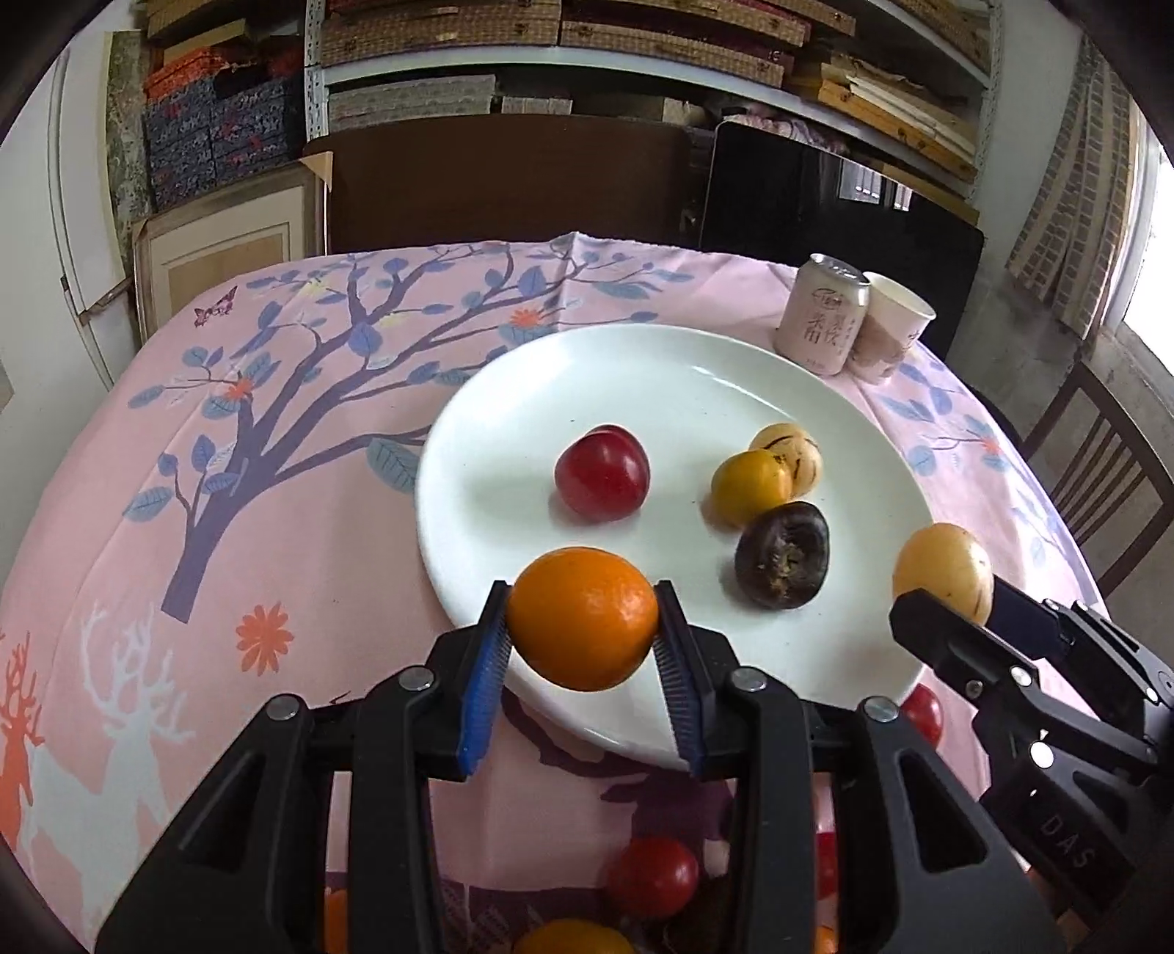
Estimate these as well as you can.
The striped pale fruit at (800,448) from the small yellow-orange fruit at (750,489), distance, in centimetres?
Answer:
Around 4.5 centimetres.
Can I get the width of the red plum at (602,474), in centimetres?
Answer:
Just about 4.1 centimetres.
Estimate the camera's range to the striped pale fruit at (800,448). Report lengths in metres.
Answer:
Roughly 0.204 metres.
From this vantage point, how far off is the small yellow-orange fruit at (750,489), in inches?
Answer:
Estimated at 7.3 inches.
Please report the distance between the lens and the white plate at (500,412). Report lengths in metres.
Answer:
The depth is 0.225 metres.
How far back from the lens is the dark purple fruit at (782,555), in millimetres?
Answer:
Its depth is about 166 millimetres.
